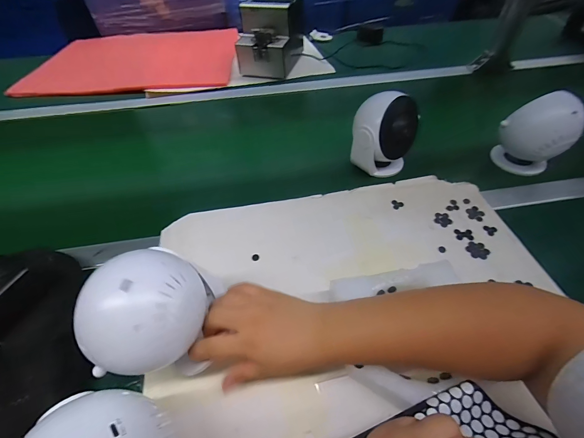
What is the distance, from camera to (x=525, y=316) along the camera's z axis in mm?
233

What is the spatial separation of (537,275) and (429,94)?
1.00 m

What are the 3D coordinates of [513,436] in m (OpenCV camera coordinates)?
(0.176, 0.173, 0.237)

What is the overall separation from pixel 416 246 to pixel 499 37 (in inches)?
26.79

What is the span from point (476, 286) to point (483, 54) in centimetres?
79.3

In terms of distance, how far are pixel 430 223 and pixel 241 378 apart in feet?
1.10

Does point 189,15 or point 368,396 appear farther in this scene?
point 189,15

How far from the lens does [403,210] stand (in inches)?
18.45

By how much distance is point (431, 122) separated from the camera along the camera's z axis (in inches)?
47.97

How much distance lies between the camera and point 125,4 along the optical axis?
960mm

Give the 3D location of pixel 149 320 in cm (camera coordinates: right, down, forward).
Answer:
(-11.1, 8.0, 23.7)

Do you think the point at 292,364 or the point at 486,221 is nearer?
the point at 292,364

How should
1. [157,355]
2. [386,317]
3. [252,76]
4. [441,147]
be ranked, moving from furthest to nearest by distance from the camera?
[441,147] > [252,76] > [386,317] > [157,355]

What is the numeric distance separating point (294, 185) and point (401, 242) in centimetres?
73.2

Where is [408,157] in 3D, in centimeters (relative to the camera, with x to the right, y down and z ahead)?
(54.0, -28.5, 139.8)

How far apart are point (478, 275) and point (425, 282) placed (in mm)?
93

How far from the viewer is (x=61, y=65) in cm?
82.7

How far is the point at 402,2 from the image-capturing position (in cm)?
107.9

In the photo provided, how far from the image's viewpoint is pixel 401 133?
1.568 feet

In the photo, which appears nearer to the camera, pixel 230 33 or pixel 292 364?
pixel 292 364

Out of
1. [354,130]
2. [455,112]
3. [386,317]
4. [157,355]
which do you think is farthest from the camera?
[455,112]

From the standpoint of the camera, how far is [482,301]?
0.26 meters

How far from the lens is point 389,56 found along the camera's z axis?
864 millimetres
